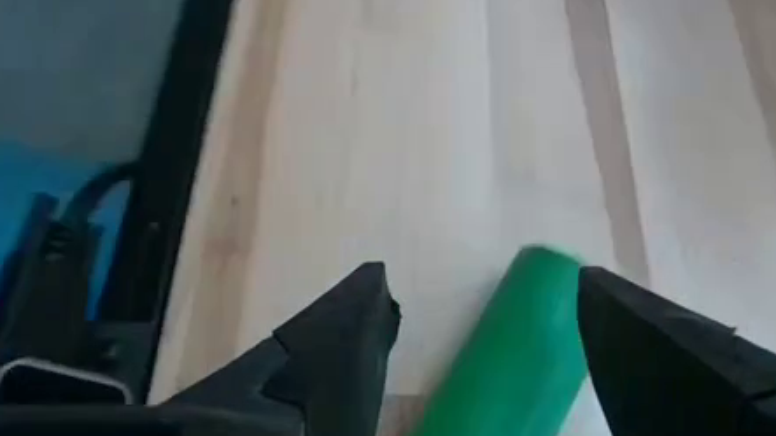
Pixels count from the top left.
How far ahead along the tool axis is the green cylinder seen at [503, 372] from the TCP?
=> 0.009 m
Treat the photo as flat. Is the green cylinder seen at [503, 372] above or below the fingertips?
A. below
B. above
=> A
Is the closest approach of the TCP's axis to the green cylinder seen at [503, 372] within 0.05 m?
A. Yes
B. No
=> A
